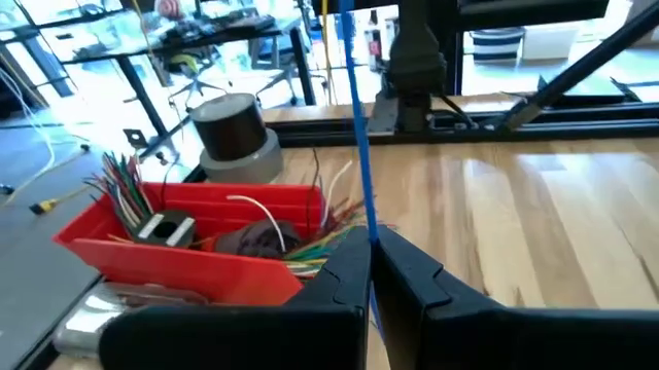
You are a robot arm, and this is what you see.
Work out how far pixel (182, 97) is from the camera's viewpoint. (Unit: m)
3.175 metres from the camera.
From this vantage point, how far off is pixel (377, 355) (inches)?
11.6 inches.
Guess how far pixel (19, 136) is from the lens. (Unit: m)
Somewhere near 3.224 metres.
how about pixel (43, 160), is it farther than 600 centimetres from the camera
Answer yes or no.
no
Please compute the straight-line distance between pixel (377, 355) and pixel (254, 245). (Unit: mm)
~157 millimetres
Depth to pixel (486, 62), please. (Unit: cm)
It's about 268.8 centimetres away.
